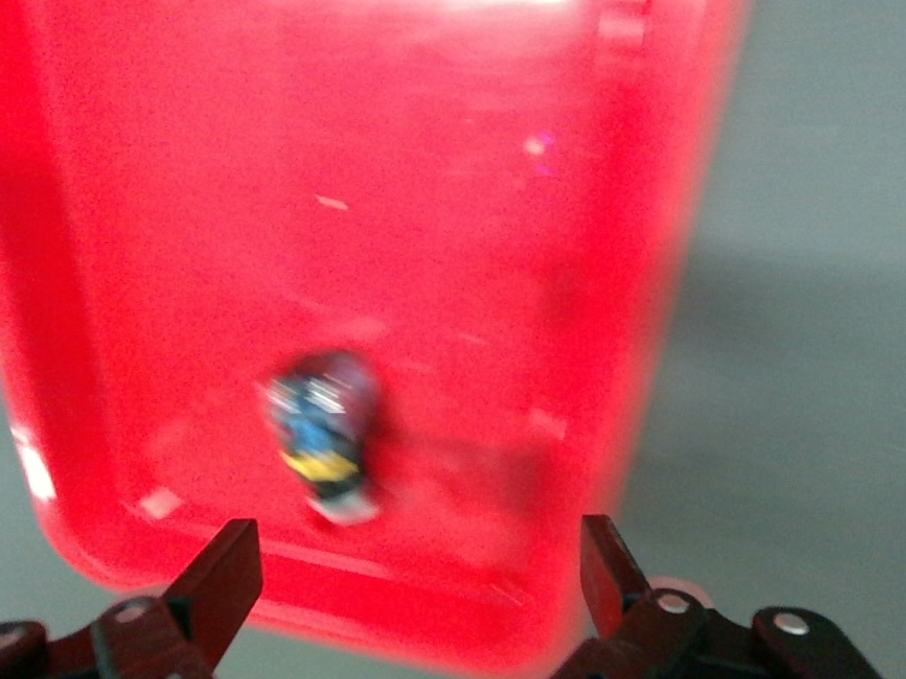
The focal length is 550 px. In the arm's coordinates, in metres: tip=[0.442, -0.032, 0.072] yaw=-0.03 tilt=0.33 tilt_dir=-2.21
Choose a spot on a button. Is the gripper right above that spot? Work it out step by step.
Button: at (326, 432)
Where the gripper would land: (470, 419)
Error right in the picture ≈ -0.056 m
Error up in the picture ≈ 0.003 m
Picture right, in the arm's axes = (cos(yaw), sin(yaw)) = (cos(-0.03), sin(-0.03)) = (1.000, -0.030)
Picture up, in the arm's axes = (-sin(yaw), cos(yaw)) = (0.030, 1.000)
Move = error right × picture right + error up × picture up = -0.056 × (1.000, -0.030) + 0.003 × (0.030, 1.000) = (-0.056, 0.005) m
Goal = tip + move = (0.442, -0.032) + (-0.056, 0.005) = (0.386, -0.027) m
Length of the move = √((-0.056)² + 0.005²) = 0.056 m
Lined up (within 0.02 m)? 0.056 ≥ 0.02, so no
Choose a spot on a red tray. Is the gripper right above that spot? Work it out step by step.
Red tray: at (368, 170)
Where the gripper would land: (470, 419)
Error right in the picture ≈ -0.037 m
Error up in the picture ≈ 0.106 m
Picture right, in the arm's axes = (cos(yaw), sin(yaw)) = (cos(-0.03), sin(-0.03)) = (1.000, -0.030)
Picture up, in the arm's axes = (-sin(yaw), cos(yaw)) = (0.030, 1.000)
Move = error right × picture right + error up × picture up = -0.037 × (1.000, -0.030) + 0.106 × (0.030, 1.000) = (-0.034, 0.107) m
Goal = tip + move = (0.442, -0.032) + (-0.034, 0.107) = (0.408, 0.075) m
Length of the move = √((-0.034)² + 0.107²) = 0.112 m
Lined up (within 0.02 m)? 0.112 ≥ 0.02, so no
